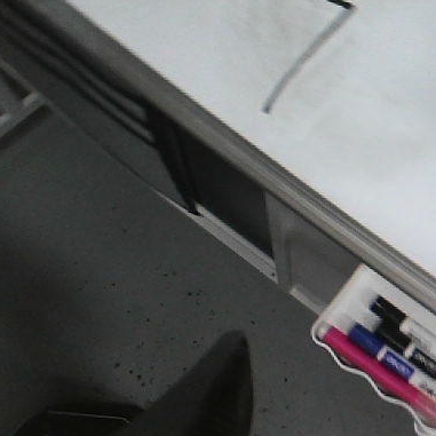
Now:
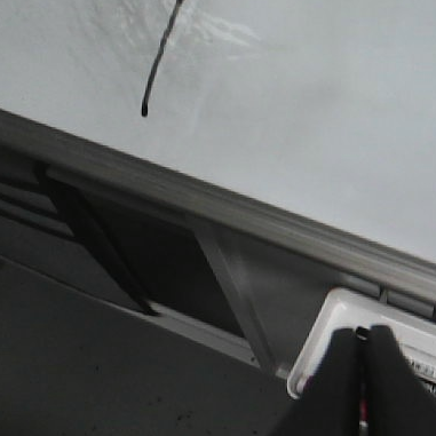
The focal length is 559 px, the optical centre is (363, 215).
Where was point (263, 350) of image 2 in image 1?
[286, 273]
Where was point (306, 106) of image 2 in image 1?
[402, 154]
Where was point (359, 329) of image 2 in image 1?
[379, 297]
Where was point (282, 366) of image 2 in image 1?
[296, 287]
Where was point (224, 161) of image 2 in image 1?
[323, 170]
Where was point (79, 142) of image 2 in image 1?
[206, 112]
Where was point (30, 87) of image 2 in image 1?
[175, 54]
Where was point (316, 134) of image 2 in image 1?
[404, 177]
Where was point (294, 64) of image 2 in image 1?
[404, 119]
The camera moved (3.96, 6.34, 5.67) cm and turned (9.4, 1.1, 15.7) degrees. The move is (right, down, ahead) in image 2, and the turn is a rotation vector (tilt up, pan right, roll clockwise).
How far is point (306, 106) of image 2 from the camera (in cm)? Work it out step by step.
In image 1: (402, 154)
Lens distortion: small
With the camera's turn undone = (402, 154) rotated by (-9.4, -1.1, -15.7) degrees = (386, 238)
Disparity in y = 238 - 106 = 132 px
Pixels from centre = 238 - 215 = 23 px
Depth = (focal length * move down - pixels from centre * move ahead) / disparity = (559 * 6.34 - 23 * 5.67) / 132 = (3544.06 - 130.41) / 132 = 3413.65 / 132 = 25.9 cm
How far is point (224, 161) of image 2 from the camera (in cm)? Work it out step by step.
In image 1: (323, 170)
Lens distortion: small
With the camera's turn undone = (323, 170) rotated by (-9.4, -1.1, -15.7) degrees = (314, 275)
Disparity in y = 275 - 161 = 114 px
Pixels from centre = 275 - 215 = 60 px
Depth = (focal length * move down - pixels from centre * move ahead) / disparity = (559 * 6.34 - 60 * 5.67) / 114 = (3544.06 - 340.2) / 114 = 3203.86 / 114 = 28.1 cm
